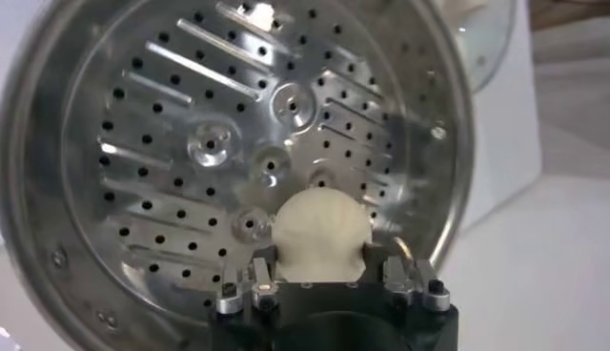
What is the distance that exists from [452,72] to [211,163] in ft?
0.624

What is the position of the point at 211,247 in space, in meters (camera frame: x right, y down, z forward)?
(-0.075, 0.052, 0.245)

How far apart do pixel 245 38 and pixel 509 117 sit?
1.815 ft

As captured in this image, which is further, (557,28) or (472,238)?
(557,28)

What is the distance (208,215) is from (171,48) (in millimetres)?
120

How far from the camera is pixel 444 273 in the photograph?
1.721 feet

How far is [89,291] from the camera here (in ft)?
0.621

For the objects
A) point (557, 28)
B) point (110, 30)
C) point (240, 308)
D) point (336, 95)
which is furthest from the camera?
point (557, 28)

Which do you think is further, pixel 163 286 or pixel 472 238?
pixel 472 238

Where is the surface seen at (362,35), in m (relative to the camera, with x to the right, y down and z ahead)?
(0.046, -0.122, 0.262)

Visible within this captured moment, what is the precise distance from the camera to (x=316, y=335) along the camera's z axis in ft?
0.423

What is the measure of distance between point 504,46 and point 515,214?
307 millimetres

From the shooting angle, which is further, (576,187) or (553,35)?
(553,35)

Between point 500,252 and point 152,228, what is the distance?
1.757ft

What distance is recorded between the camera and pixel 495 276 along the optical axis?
48.5 centimetres

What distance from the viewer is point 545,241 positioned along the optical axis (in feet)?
1.672

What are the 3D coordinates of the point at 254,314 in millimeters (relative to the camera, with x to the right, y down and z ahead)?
(-25, 61, 144)

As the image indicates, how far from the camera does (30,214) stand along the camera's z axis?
161 millimetres

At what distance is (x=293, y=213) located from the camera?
236 mm

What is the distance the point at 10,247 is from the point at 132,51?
128 mm

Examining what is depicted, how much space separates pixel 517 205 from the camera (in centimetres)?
61.1

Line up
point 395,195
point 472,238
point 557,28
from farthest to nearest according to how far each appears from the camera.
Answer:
point 557,28
point 472,238
point 395,195

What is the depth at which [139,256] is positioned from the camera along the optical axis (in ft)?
0.738
